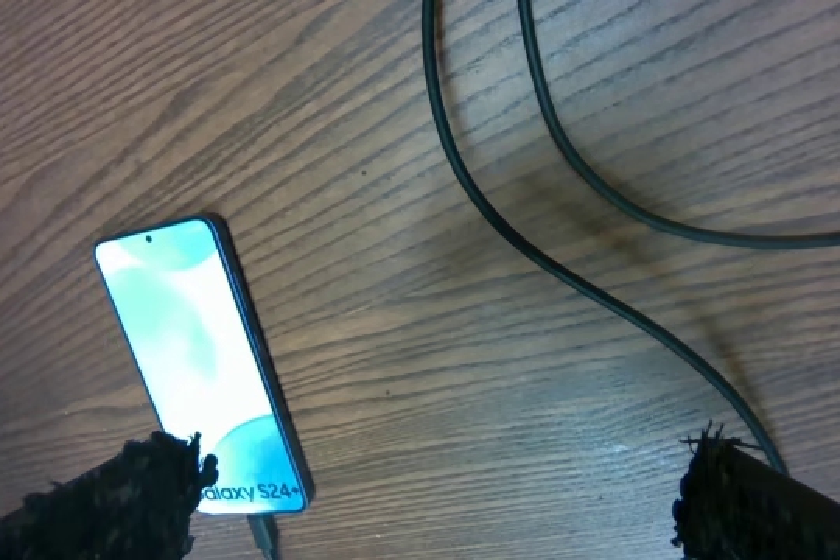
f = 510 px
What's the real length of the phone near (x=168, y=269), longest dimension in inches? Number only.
6.1
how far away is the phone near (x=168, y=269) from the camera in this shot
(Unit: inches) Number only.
9.4
